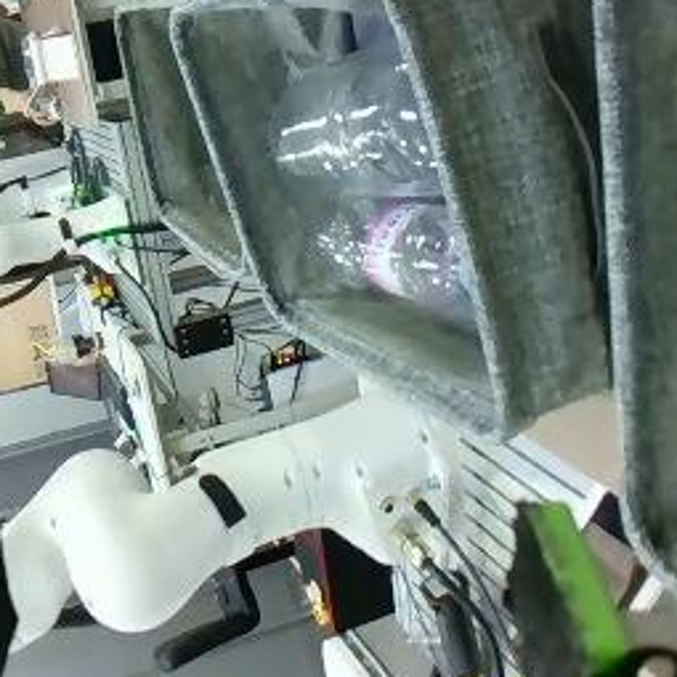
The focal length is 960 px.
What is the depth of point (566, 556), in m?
0.118
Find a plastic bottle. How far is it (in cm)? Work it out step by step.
Position in the image: (351, 126)
Edges: (353, 53), (359, 193)
Span in the image = sqrt((359 - 353)^2 + (193 - 53)^2) = 140 px
Physical span: about 8.4 cm
Distance from the camera = focal length * physical span / span in the image = 960 * 8.4 / 140 = 57.6 cm
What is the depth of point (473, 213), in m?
0.358
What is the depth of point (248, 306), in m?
2.406
